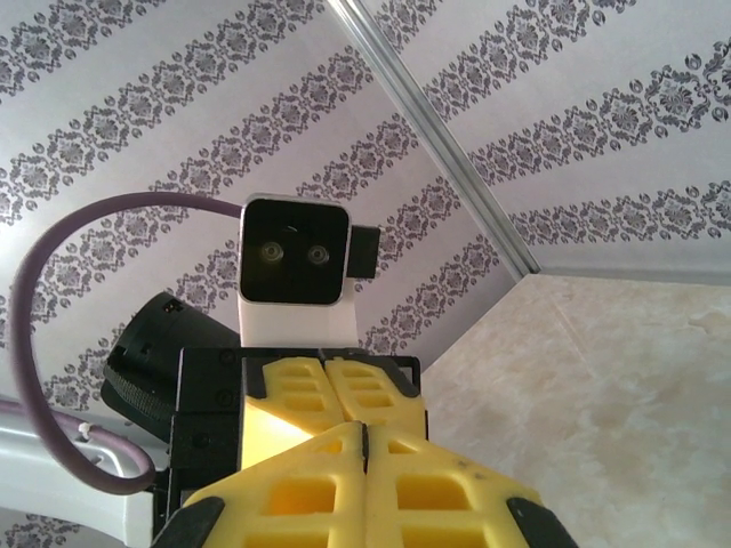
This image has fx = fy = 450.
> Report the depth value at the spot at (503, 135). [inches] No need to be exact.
approx. 27 inches
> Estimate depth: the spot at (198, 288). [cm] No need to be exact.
approx. 71 centimeters
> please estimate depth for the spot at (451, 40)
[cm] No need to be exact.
approx. 62 centimeters
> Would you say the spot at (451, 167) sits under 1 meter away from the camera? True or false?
true
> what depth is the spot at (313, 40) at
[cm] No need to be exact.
approx. 74 centimeters
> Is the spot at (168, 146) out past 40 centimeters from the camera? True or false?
true
